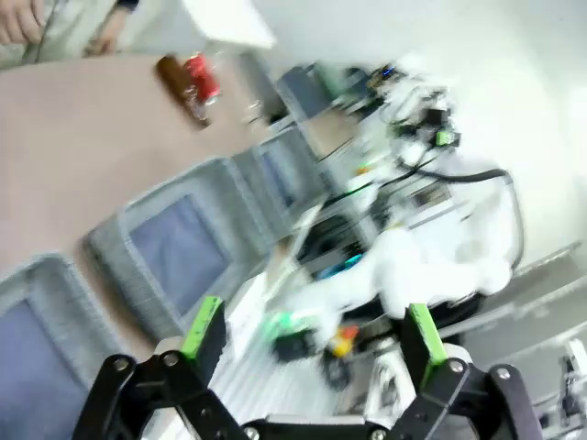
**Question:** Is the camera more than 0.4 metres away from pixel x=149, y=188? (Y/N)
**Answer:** Y

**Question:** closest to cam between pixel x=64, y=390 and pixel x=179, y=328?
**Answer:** Pixel x=64, y=390 is nearer.

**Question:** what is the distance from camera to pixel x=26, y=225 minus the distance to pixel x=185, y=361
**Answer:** It's 0.248 metres farther away.

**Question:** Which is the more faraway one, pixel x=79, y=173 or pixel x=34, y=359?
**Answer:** The farther one is pixel x=79, y=173.

